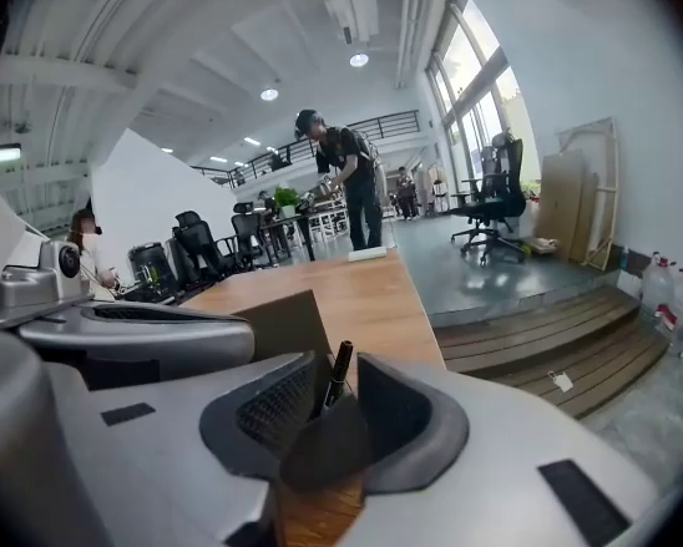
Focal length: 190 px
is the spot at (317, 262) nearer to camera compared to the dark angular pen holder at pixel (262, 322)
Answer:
No.
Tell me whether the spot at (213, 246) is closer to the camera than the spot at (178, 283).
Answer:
Yes.
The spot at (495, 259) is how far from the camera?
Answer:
Approx. 1.5 m.
